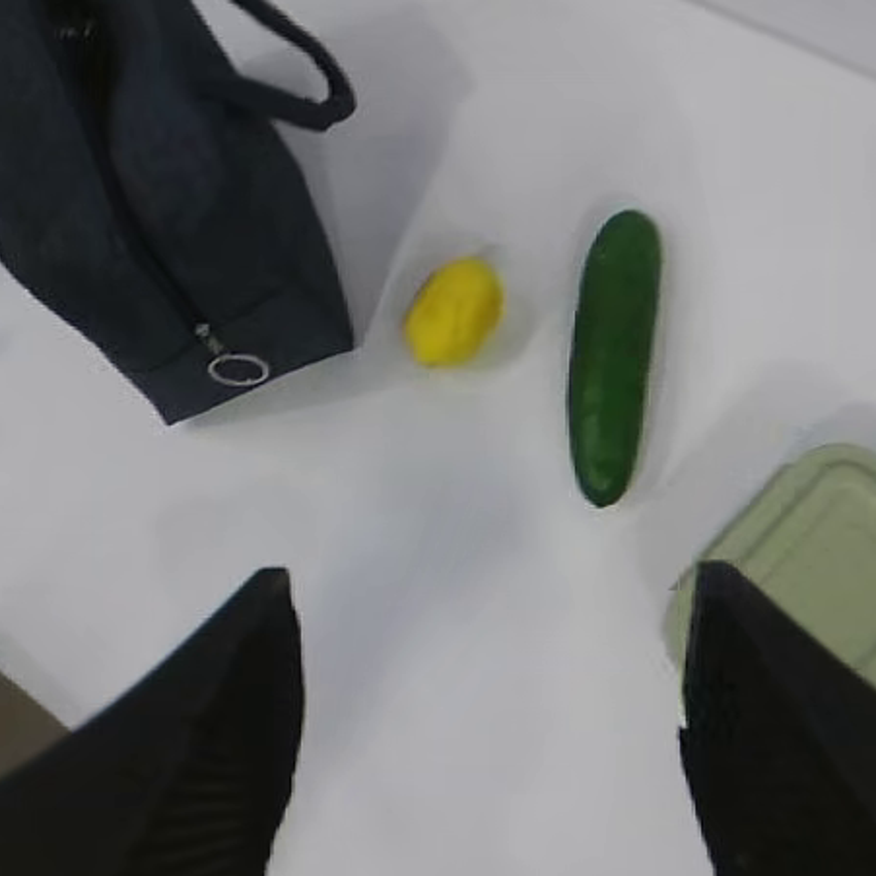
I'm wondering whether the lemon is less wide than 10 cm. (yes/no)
yes
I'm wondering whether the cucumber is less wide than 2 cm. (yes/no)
no
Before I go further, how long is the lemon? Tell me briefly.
Based on the photo, the length of the lemon is estimated at 6.7 cm.
